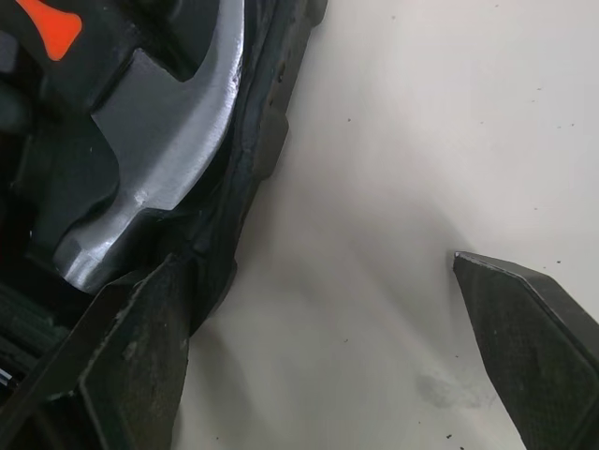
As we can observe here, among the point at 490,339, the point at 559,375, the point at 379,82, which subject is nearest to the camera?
the point at 559,375

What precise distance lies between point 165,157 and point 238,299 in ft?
0.163

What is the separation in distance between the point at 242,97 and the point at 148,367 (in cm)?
5.8

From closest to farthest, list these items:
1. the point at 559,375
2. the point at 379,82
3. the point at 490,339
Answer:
the point at 559,375 < the point at 490,339 < the point at 379,82

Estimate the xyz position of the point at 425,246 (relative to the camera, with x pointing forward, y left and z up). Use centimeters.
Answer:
(10.2, -3.5, -0.6)

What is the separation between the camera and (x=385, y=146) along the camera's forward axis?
4.08 inches

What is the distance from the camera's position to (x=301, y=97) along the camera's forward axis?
10.8 centimetres

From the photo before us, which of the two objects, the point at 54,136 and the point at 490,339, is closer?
the point at 490,339

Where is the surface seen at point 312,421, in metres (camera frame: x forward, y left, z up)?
(0.109, -0.004, -0.059)

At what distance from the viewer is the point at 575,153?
9.4 cm

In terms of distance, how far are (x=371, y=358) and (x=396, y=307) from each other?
17 millimetres

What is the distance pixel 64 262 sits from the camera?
91mm

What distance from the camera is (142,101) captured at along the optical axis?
0.088 metres

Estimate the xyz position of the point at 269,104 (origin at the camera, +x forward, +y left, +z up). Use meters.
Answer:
(0.083, 0.007, 0.027)

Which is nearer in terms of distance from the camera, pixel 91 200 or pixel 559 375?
pixel 559 375

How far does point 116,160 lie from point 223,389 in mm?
75

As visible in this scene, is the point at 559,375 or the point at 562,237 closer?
the point at 559,375

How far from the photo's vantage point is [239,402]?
4.49 inches

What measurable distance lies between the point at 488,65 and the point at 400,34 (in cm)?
2.5

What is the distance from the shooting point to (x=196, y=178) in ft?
0.275

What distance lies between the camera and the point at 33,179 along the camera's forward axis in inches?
4.22

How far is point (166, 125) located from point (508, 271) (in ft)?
0.269

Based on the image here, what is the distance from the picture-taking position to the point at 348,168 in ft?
0.346
